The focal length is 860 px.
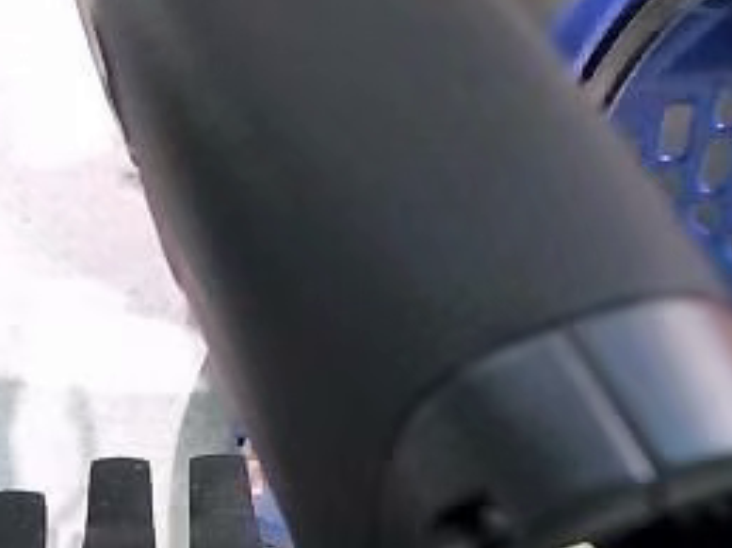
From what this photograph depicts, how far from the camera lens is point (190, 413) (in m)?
0.535

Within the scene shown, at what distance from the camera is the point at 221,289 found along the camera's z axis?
0.235 feet

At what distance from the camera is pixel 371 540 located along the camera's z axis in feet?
0.187

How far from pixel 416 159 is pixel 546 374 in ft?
0.064

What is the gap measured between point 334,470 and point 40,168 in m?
0.513

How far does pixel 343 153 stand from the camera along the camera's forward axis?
6.7cm

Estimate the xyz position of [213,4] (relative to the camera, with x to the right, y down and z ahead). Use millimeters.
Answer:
(-13, -23, 77)

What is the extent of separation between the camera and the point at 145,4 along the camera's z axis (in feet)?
0.268

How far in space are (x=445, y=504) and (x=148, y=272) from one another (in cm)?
51.2

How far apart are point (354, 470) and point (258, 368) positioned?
0.013 meters

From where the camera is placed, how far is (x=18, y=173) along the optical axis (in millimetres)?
516

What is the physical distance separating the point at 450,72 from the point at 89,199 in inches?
19.65

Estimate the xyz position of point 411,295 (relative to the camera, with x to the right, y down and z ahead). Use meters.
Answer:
(0.003, 0.002, 0.060)

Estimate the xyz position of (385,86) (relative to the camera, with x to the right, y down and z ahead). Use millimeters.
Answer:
(1, -14, 71)

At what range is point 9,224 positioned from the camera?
1.659 feet

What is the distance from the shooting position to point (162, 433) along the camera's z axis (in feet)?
1.708

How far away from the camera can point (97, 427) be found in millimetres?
500
